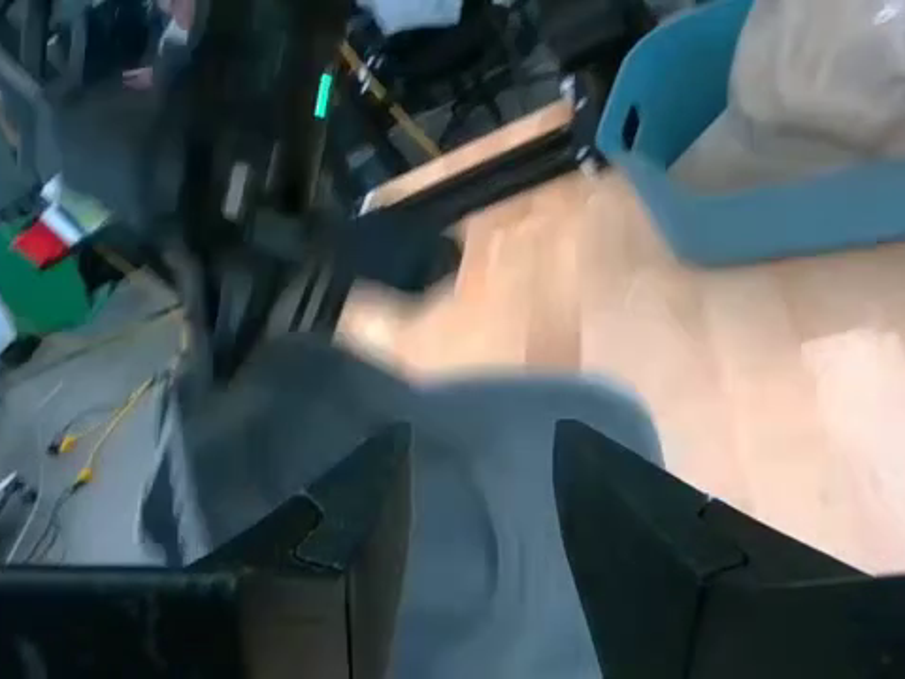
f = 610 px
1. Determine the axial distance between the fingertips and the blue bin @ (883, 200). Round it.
27 cm
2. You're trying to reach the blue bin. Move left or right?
right
